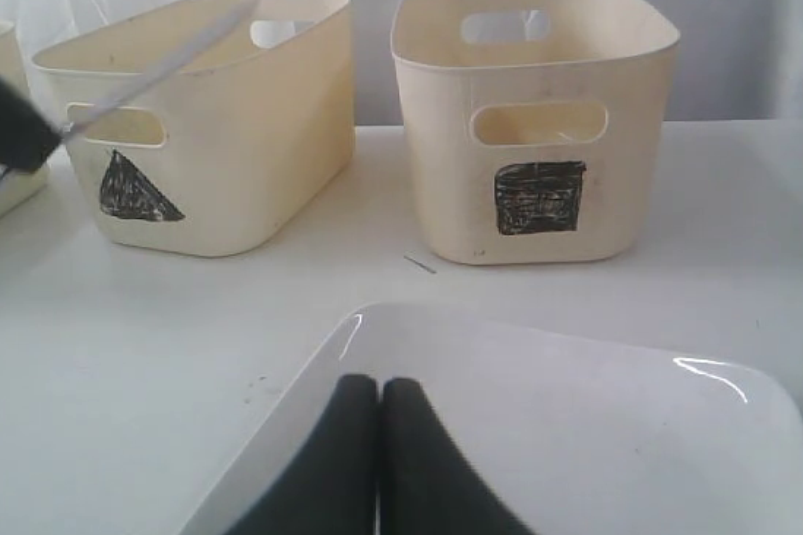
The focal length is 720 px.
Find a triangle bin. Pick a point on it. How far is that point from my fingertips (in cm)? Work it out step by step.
Where the fingertips would meet: pixel (374, 420), depth: about 12.0 cm
Triangle bin: pixel (249, 130), depth: about 48.1 cm
Ahead = object depth - fingertip depth = 48.1 - 12.0 = 36.1 cm
Right of the fingertips: about -8.5 cm
Down from the fingertips: about -9.8 cm
Total distance = sqrt(ahead^2 + right^2 + down^2) = sqrt(36.1^2 + (-8.5)^2 + (-9.8)^2) = 38.4 cm
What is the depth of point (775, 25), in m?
0.721
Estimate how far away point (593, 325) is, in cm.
41.9
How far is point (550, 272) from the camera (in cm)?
47.1
